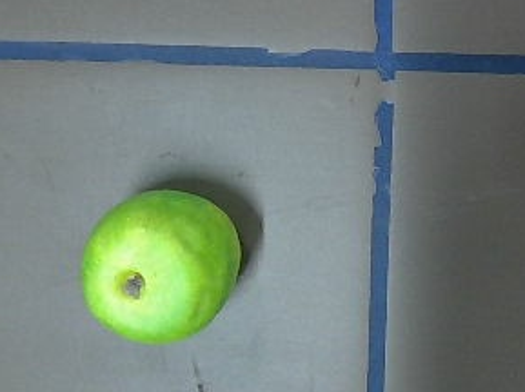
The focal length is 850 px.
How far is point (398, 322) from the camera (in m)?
0.485
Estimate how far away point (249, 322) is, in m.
0.486
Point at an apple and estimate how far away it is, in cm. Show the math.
Location: (162, 254)
Endpoints: (124, 336), (195, 195)
Size in the image = sqrt((195 - 124)^2 + (336 - 195)^2) = 158 px
Real size: about 7.8 cm
Distance = focal length * real size / size in the image = 850 * 7.8 / 158 = 42.0 cm
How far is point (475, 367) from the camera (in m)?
0.491
